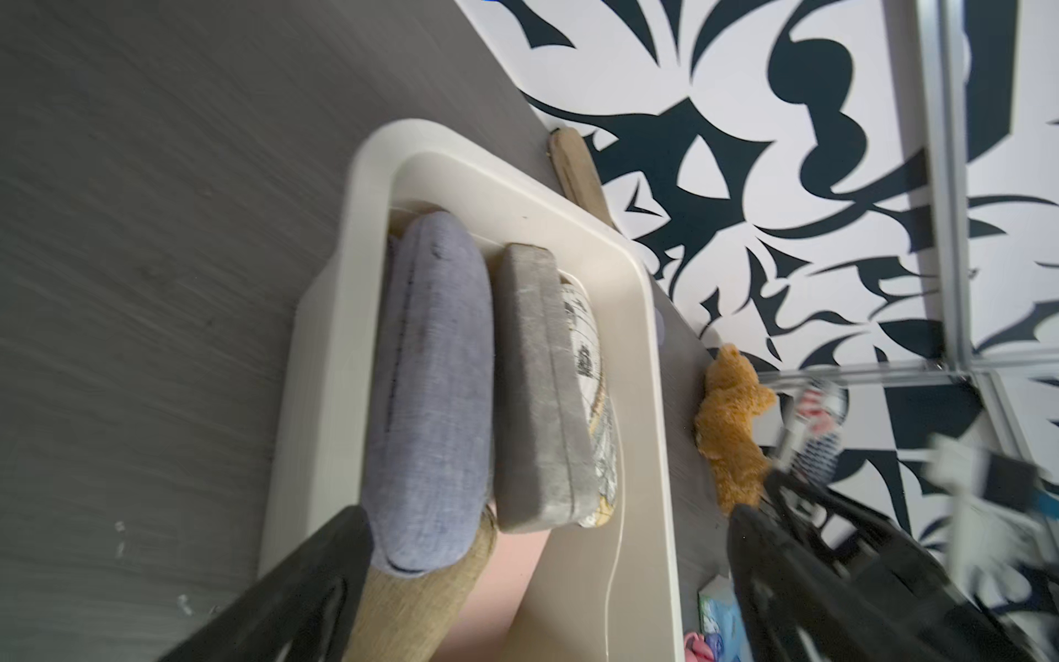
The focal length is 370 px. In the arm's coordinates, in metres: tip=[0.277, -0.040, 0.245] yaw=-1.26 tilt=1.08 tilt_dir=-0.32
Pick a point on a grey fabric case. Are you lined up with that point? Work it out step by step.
Grey fabric case: pixel (546, 490)
Where the gripper would land if lowered vertically: (426, 508)
Gap right in the picture ≈ 0.062 m
Gap up in the picture ≈ 0.001 m
Picture right, in the arm's axes = (cos(yaw), sin(yaw)) = (cos(-1.26), sin(-1.26)) = (0.306, -0.952)
Picture up, in the arm's axes = (-sin(yaw), cos(yaw)) = (0.952, 0.306)
Move = gap right · picture right + gap up · picture up = 0.062 · (0.306, -0.952) + 0.001 · (0.952, 0.306) = (0.020, -0.059) m
Target = tip + move = (0.277, -0.040) + (0.020, -0.059) = (0.297, -0.099) m
Length of the move = √(0.020² + (-0.059)²) = 0.062 m
Lined up (within 0.02 m)? 0.062 ≥ 0.02, so no
